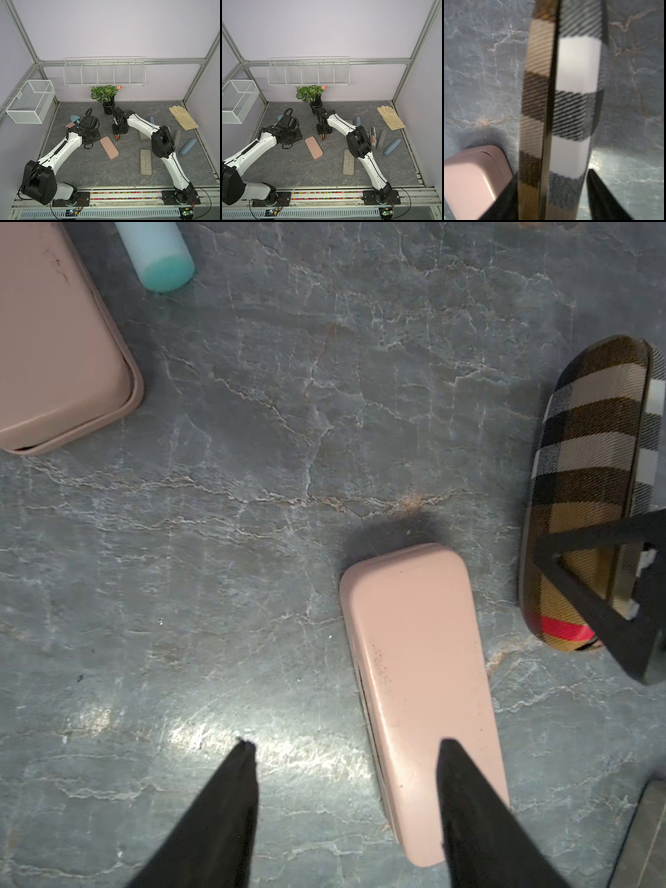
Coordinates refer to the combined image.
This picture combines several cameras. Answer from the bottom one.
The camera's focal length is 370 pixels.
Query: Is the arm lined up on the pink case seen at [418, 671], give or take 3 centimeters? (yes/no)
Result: No.
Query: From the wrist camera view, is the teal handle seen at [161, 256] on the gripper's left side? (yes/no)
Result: Yes.
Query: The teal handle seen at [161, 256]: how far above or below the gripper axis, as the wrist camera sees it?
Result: A correction of 12 centimeters up.
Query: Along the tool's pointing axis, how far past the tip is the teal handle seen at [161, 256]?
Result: Approximately 13 centimeters.
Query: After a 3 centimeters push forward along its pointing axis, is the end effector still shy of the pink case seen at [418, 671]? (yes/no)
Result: Yes.
